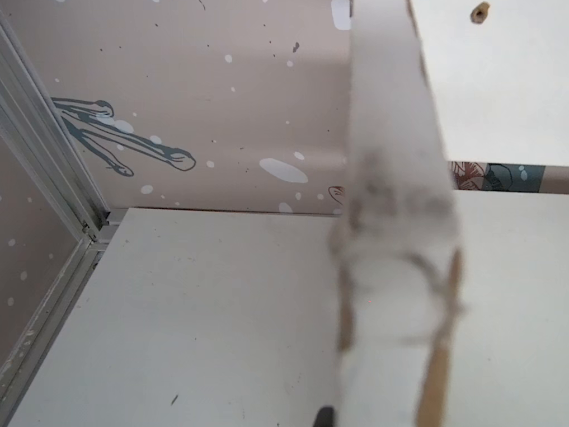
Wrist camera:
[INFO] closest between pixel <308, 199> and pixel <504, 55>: pixel <504, 55>
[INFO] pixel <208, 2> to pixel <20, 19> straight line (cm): 18.4
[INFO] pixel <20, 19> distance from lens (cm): 43.7
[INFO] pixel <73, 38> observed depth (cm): 44.2
